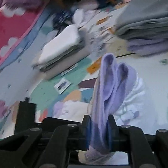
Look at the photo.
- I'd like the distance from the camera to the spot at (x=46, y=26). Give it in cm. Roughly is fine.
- I'd estimate 125 centimeters.
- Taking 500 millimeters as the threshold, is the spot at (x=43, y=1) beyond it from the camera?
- Yes.
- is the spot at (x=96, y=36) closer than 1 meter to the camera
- Yes.
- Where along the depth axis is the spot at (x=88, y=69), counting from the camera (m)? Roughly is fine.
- Maybe 0.62 meters.
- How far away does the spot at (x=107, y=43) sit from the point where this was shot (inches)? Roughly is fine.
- 26 inches from the camera.
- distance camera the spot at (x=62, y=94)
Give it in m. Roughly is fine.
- Approximately 0.62 meters.
